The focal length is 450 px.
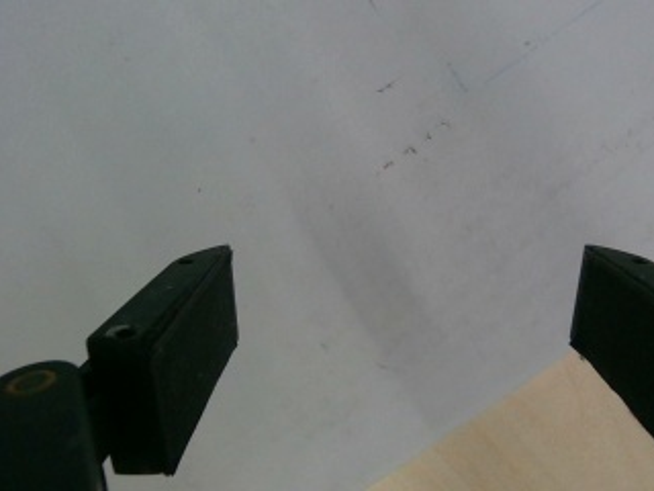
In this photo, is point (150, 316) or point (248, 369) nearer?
point (150, 316)

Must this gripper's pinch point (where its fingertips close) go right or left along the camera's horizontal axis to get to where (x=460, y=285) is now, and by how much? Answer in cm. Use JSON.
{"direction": "right", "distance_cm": 4.0}

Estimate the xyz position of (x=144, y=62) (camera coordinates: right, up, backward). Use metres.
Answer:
(-0.073, 0.074, -0.184)

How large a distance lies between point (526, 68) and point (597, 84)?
3.2cm

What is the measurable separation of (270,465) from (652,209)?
204 mm

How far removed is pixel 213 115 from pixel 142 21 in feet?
0.149

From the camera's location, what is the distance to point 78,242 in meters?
0.193

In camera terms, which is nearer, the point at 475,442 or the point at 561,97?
the point at 561,97

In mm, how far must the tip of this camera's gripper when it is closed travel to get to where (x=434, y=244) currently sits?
82

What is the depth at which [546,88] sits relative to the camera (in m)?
0.180

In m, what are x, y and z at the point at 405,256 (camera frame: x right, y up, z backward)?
(0.034, -0.005, -0.189)

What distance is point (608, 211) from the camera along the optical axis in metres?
0.185

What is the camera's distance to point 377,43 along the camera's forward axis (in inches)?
7.10

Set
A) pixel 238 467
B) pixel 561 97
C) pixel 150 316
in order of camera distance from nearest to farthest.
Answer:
pixel 150 316
pixel 561 97
pixel 238 467

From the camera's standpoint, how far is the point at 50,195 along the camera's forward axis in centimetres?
19.1

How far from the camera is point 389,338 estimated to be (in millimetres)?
193

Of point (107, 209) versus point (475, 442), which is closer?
point (107, 209)

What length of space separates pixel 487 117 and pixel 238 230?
4.53 inches

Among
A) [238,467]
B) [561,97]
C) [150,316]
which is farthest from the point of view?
[238,467]

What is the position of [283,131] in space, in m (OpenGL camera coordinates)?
(-0.018, 0.047, -0.185)

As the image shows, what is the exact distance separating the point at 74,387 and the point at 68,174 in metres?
0.151

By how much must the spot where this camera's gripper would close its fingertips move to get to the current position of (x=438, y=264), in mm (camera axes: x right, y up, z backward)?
(30, -2, -78)

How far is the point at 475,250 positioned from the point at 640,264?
106mm

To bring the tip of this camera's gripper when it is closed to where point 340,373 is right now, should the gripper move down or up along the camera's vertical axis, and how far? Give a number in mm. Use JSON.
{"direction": "down", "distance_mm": 50}

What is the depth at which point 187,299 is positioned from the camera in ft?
0.257

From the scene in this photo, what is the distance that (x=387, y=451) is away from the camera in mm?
198

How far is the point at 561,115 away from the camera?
0.594 ft
